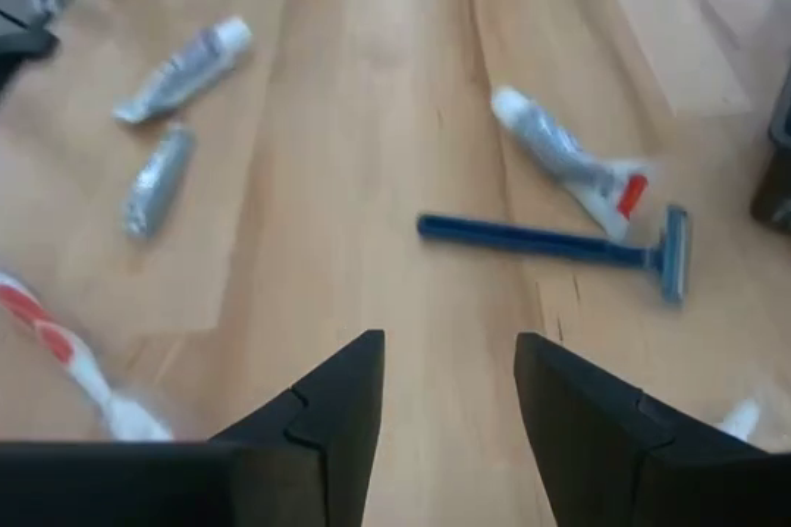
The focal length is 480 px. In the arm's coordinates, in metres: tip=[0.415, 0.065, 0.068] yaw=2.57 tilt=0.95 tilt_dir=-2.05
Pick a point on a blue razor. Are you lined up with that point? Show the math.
Blue razor: pixel (551, 241)
Where the gripper would land, going straight down: (470, 438)
Gap right in the image ≈ 0.041 m
Gap up in the image ≈ 0.082 m
Image right, in the arm's axes = (cos(yaw), sin(yaw)) = (cos(2.57), sin(2.57)) = (-0.841, 0.541)
Image up, in the arm's axes = (-sin(yaw), cos(yaw)) = (-0.541, -0.841)
Move = gap right × image right + gap up × image up = 0.041 × (-0.841, 0.541) + 0.082 × (-0.541, -0.841) = (-0.079, -0.047) m
New position = tip + move = (0.415, 0.065) + (-0.079, -0.047) = (0.336, 0.018) m
Distance to move = √((-0.079)² + (-0.047)²) = 0.092 m
Lined up (within 0.02 m)? 0.092 ≥ 0.02, so no
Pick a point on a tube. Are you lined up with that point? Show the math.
Tube: pixel (565, 147)
Where the gripper would land, going straight down: (470, 438)
Gap right in the image ≈ 0.052 m
Gap up in the image ≈ 0.121 m
Image right, in the arm's axes = (cos(yaw), sin(yaw)) = (cos(2.57), sin(2.57)) = (-0.841, 0.541)
Image up, in the arm's axes = (-sin(yaw), cos(yaw)) = (-0.541, -0.841)
Move = gap right × image right + gap up × image up = 0.052 × (-0.841, 0.541) + 0.121 × (-0.541, -0.841) = (-0.109, -0.074) m
New position = tip + move = (0.415, 0.065) + (-0.109, -0.074) = (0.306, -0.009) m
Distance to move = √((-0.109)² + (-0.074)²) = 0.132 m
Lined up (within 0.02 m)? 0.132 ≥ 0.02, so no
